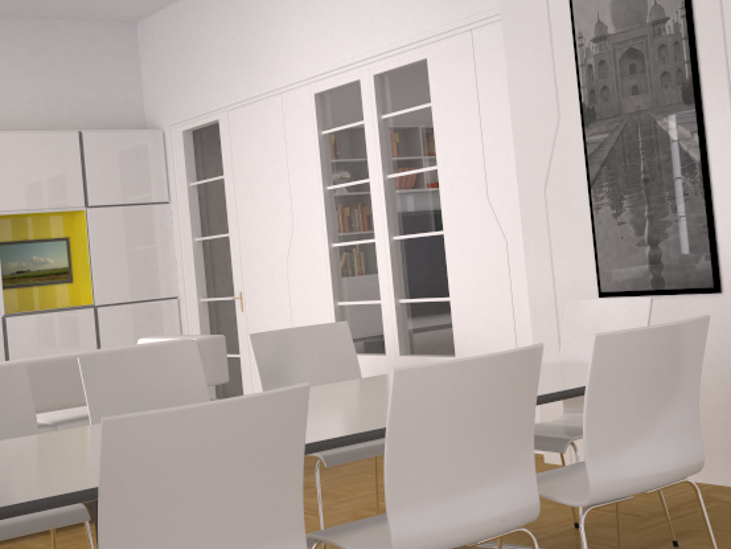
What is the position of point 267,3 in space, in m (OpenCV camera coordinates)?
(-0.73, -2.01, 8.72)

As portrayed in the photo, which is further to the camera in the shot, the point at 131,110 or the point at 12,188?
the point at 131,110

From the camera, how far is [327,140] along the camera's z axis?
8270 mm

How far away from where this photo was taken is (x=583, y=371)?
4083mm

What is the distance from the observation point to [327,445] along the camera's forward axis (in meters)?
3.16

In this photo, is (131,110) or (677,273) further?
(131,110)

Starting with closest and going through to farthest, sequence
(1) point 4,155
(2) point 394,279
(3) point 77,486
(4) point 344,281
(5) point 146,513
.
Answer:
1. (5) point 146,513
2. (3) point 77,486
3. (2) point 394,279
4. (4) point 344,281
5. (1) point 4,155

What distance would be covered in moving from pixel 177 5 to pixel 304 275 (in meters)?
2.91

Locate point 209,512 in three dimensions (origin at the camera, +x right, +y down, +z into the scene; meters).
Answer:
(-0.33, 0.50, 2.56)

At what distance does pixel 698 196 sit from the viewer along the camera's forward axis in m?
5.21

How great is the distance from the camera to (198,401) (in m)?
4.66

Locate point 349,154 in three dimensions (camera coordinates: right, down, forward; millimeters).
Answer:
(-107, -825, 8043)

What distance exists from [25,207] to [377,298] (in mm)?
3439

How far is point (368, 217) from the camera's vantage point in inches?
312

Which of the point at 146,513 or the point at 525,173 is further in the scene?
the point at 525,173

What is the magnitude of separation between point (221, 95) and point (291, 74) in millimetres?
1129

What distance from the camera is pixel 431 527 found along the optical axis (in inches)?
114

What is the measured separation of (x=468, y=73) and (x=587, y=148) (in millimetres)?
1269

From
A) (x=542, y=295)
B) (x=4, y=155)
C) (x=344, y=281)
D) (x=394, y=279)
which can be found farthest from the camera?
(x=4, y=155)

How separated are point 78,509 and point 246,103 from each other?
554cm

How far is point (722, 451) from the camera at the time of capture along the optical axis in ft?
17.3

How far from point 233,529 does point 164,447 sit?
0.88ft

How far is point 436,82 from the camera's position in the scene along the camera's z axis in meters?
7.07
